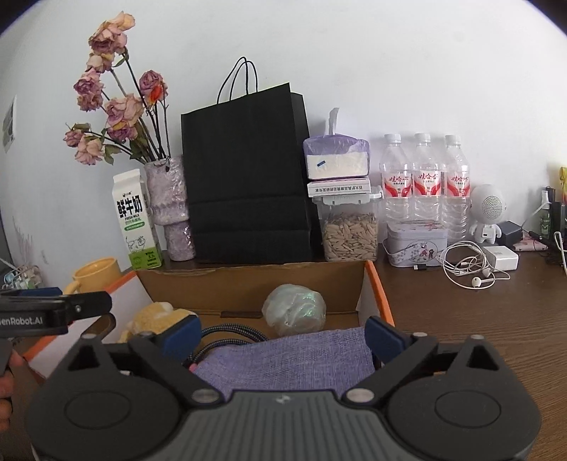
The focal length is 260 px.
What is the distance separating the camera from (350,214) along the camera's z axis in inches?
16.78

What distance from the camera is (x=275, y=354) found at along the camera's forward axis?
0.697ft

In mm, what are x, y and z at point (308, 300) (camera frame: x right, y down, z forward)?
(23, 42, 246)

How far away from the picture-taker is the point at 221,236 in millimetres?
524

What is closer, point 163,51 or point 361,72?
point 361,72

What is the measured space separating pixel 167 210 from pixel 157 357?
1.722ft

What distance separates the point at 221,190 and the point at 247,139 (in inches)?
4.42

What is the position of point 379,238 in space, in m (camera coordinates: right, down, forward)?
(0.176, -0.033, 0.464)

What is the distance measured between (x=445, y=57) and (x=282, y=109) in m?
0.377

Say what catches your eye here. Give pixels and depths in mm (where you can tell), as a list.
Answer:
- seed jar (349,231): 433 mm
- dark braided cable (230,327)
- purple cloth pouch (294,358): 199 mm
- tin (415,245): 391 mm

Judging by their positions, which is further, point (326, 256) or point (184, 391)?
point (326, 256)

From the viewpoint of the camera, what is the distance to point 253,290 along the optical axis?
0.320 m

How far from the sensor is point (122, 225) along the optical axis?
20.14 inches

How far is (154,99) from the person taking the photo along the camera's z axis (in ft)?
1.127

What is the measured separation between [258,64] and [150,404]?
2.036ft

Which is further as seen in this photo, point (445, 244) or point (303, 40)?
point (303, 40)

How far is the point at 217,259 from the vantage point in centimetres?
54.6

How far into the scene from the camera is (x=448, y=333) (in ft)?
0.789
